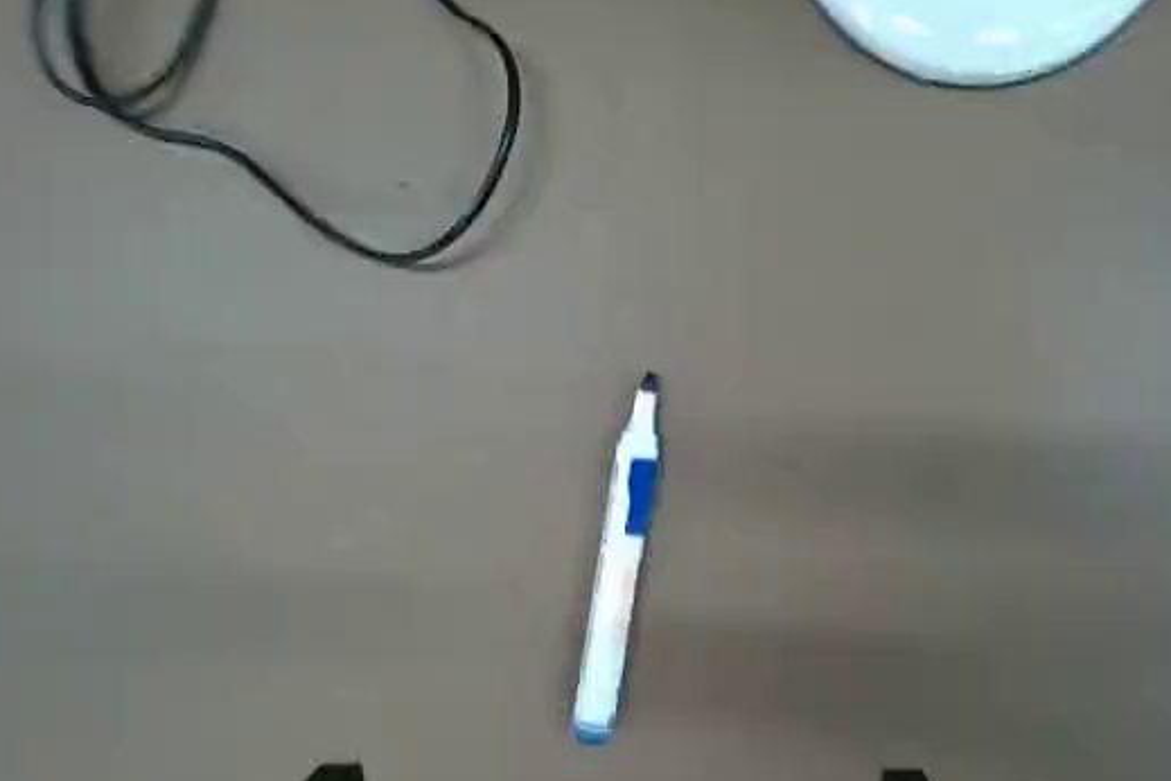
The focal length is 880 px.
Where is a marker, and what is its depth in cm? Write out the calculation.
Location: (637, 452)
Edges: (591, 744), (650, 374)
Apparent span = sqrt((650 - 591)^2 + (744 - 374)^2) = 375 px
Real span ≈ 13.8 cm
Depth = focal length * real span / apparent span = 880 * 13.8 / 375 = 32.4 cm
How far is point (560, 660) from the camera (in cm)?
32.8
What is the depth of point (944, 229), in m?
0.311
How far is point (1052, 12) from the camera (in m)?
0.296
